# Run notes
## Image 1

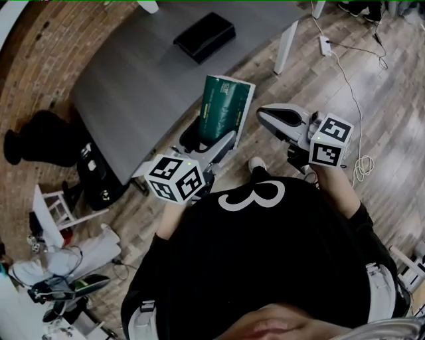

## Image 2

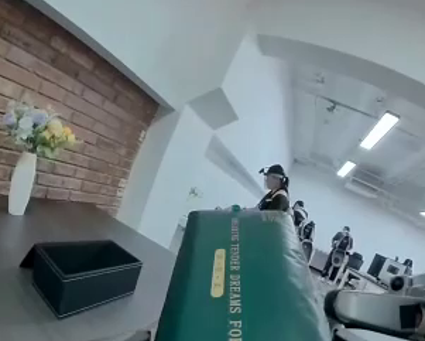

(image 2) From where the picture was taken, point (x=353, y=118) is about 313cm away.
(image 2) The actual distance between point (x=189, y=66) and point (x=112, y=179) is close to 76cm.
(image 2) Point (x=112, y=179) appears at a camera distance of 117cm.
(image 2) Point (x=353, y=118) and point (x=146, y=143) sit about 331cm from each other.
